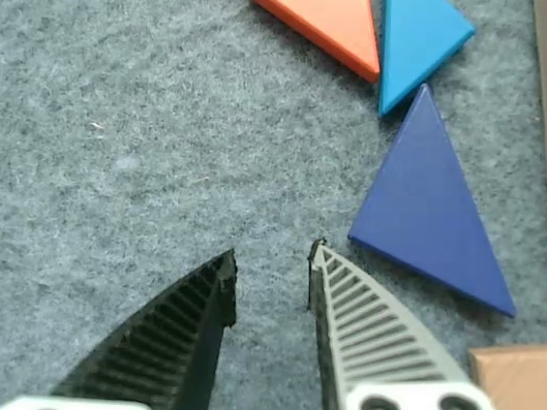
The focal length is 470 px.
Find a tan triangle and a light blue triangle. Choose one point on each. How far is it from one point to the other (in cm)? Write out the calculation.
Tan triangle: at (524, 381), depth ≈ 11.7 cm
Light blue triangle: at (417, 25), depth ≈ 12.9 cm
Gap across the image ≈ 9.6 cm
Depth gap = 12.9 − 11.7 = 1.2 cm
Distance = √(gap across the image² + depth gap²) = √(9.6² + 1.2²) = 9.7 cm
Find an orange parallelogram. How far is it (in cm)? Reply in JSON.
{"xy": [317, 0], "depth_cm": 13.3}
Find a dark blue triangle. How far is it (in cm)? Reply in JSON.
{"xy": [431, 207], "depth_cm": 12.4}
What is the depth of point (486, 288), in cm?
12.0
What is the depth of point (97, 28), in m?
0.153
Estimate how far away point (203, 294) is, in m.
0.113
